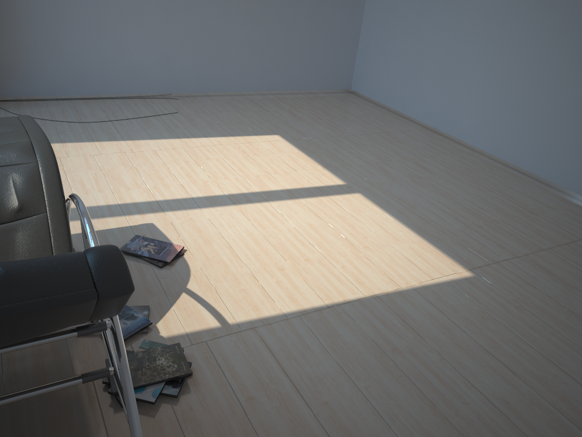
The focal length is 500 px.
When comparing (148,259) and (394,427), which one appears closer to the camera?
(394,427)

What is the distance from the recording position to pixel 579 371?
243 centimetres

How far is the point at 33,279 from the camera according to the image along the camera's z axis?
1.08 m

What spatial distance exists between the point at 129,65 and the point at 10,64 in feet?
3.71

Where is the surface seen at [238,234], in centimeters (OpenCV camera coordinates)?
(-33, 10, 322)

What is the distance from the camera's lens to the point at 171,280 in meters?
2.71

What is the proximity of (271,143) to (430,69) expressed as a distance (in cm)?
220

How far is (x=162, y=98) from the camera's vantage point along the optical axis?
571 centimetres

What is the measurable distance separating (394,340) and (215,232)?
1331 mm

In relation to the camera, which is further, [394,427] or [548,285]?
[548,285]

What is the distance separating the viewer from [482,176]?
467 centimetres

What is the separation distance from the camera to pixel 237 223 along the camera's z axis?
11.0 ft

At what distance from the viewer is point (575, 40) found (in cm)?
425

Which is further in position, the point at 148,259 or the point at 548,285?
the point at 548,285

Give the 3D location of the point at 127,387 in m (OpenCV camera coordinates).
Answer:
(-0.50, 0.52, 1.55)

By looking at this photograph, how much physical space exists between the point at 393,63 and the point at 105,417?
17.8 ft

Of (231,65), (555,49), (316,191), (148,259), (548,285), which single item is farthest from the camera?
(231,65)

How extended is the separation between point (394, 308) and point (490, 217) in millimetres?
1609

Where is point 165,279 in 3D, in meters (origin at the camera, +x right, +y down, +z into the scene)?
(-0.67, 0.33, 2.71)

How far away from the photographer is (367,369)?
2.28 meters

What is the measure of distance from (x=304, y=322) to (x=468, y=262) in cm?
131

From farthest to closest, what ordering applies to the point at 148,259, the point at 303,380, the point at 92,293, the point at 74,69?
1. the point at 74,69
2. the point at 148,259
3. the point at 303,380
4. the point at 92,293

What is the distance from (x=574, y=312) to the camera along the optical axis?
113 inches
